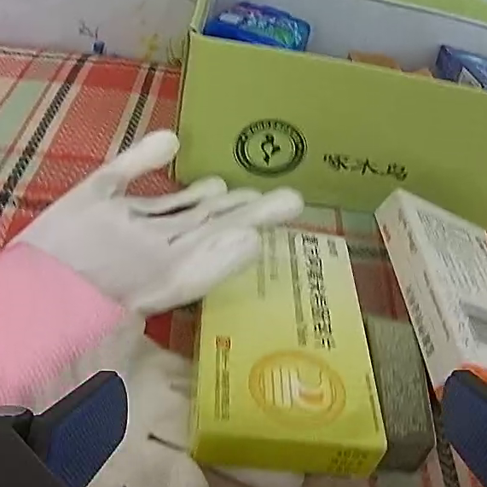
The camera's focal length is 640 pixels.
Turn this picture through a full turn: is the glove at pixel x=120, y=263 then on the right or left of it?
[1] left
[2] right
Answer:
1
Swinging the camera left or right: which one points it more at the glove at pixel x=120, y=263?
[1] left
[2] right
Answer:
1
